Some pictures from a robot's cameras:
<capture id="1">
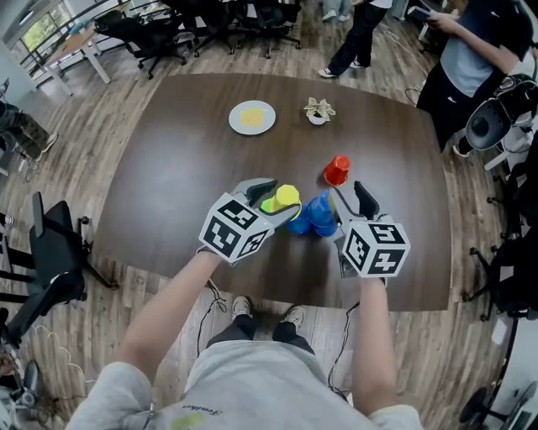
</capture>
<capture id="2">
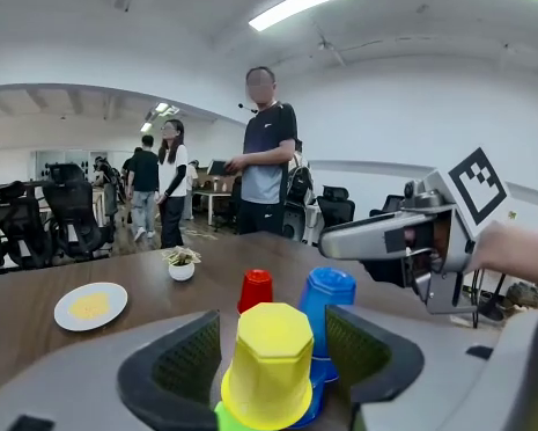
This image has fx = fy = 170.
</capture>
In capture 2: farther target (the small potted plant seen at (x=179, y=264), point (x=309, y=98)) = point (x=309, y=98)
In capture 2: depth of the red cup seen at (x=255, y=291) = 0.29 m
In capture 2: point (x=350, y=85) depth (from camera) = 2.12 m
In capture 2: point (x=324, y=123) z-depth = 2.47 m
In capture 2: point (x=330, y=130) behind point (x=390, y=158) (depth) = 0.45 m
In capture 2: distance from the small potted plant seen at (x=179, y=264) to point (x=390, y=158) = 2.57 m
